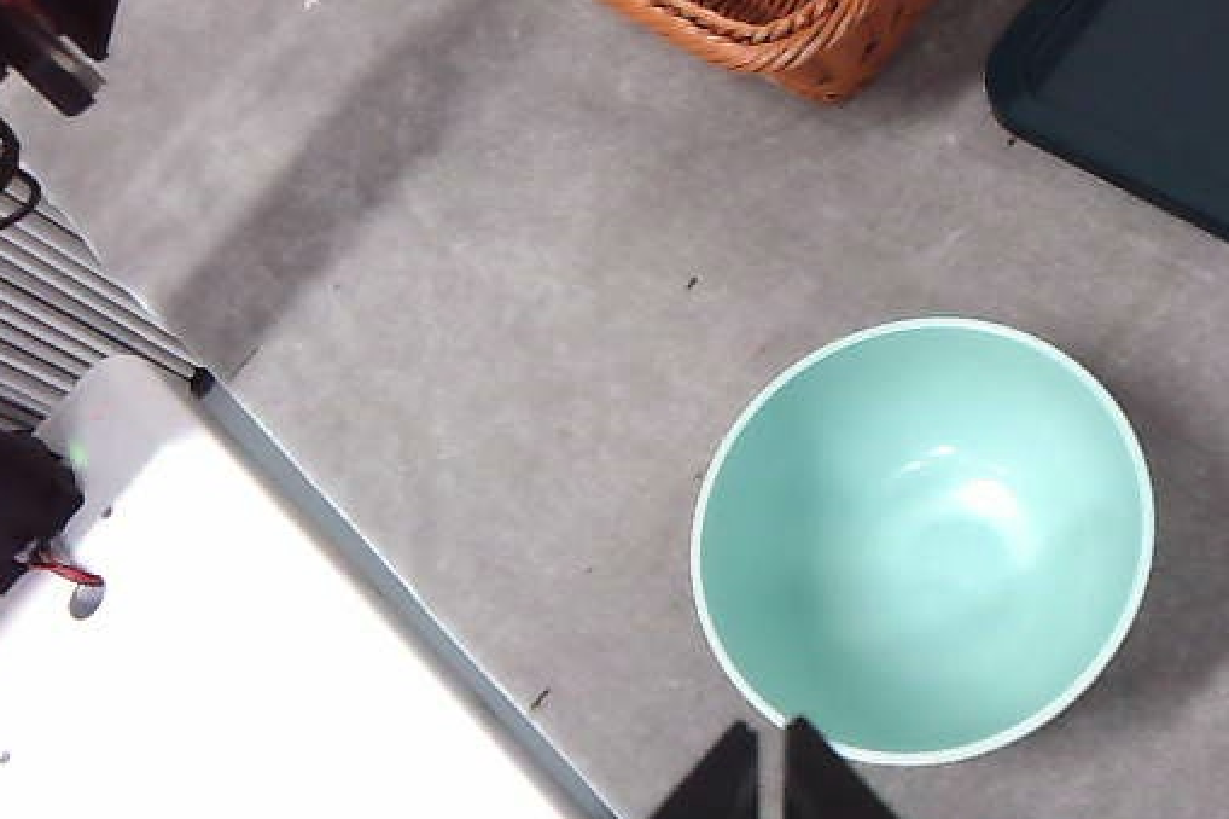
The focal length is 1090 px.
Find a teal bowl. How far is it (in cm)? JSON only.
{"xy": [925, 515], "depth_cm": 32.7}
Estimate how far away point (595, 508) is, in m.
0.379
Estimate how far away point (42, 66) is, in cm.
34.8
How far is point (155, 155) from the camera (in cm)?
54.3
